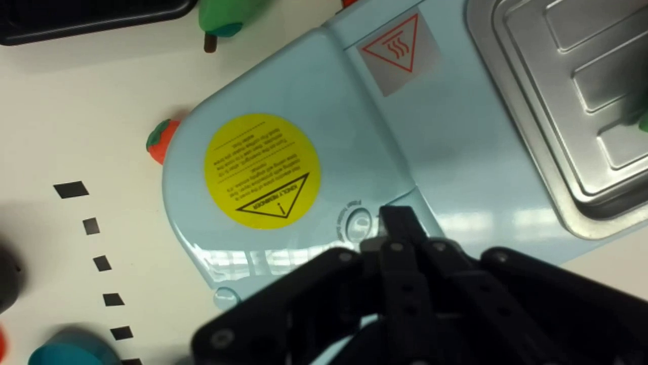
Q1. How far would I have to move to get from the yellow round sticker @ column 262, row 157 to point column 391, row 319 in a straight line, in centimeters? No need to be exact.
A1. 13 cm.

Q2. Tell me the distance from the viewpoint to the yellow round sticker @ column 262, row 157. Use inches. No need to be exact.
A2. 8 in.

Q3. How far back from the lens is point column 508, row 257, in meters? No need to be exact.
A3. 0.12 m.

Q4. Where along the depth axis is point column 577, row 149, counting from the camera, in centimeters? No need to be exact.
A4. 20 cm.

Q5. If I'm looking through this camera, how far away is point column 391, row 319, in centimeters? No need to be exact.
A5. 9 cm.

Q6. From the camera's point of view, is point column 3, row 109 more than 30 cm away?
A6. Yep.

